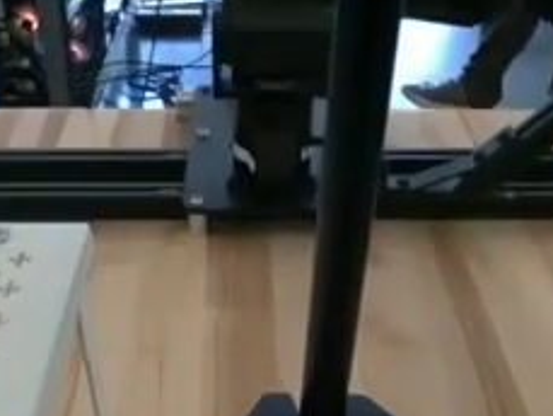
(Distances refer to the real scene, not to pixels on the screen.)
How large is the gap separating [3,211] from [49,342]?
381 mm

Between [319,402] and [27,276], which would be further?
[27,276]

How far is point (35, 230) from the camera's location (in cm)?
28.1

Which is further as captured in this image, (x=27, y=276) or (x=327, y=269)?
(x=27, y=276)

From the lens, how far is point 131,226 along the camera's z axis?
1.884 ft

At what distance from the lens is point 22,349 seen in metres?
0.22

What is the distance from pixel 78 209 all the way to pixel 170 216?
69 millimetres

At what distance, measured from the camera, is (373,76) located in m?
0.08

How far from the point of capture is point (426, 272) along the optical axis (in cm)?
53.4

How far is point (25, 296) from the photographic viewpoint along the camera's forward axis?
0.25m

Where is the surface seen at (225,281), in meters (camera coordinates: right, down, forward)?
(-0.034, 0.050, 0.518)

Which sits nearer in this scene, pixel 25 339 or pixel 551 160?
pixel 25 339

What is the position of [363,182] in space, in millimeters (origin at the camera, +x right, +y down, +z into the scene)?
(9, -3, 85)

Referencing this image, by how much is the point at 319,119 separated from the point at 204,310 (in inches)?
6.68

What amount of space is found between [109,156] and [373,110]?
563mm

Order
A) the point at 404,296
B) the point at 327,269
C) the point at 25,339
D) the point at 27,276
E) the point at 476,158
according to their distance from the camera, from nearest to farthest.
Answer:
the point at 327,269, the point at 25,339, the point at 27,276, the point at 404,296, the point at 476,158

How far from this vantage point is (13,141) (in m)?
0.68

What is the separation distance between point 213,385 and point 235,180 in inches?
7.40

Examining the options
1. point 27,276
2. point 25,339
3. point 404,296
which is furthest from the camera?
point 404,296

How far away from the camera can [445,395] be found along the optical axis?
0.43m

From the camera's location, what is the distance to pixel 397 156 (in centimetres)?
63.4

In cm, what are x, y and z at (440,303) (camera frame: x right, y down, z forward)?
(10.5, 6.2, 50.4)

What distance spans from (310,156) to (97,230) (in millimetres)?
166
